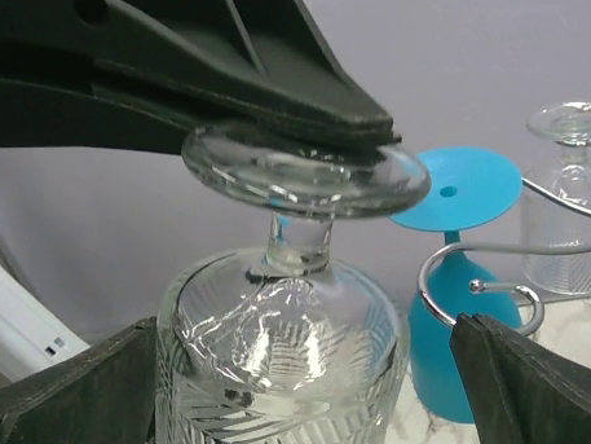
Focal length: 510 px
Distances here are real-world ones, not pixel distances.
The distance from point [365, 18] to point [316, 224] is 19.6 in.
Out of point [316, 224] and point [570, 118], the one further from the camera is point [570, 118].
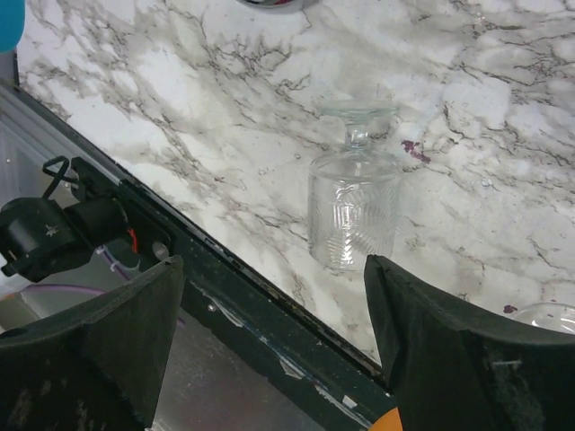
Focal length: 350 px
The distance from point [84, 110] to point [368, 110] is 14.8 in.
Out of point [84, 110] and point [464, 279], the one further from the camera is point [84, 110].
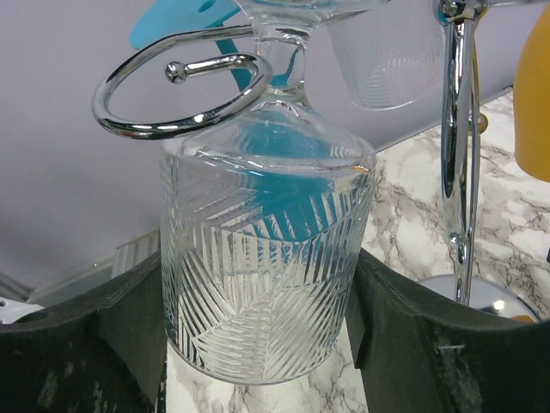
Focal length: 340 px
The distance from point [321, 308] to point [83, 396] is 2.5 in.
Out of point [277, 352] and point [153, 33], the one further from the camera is point [153, 33].
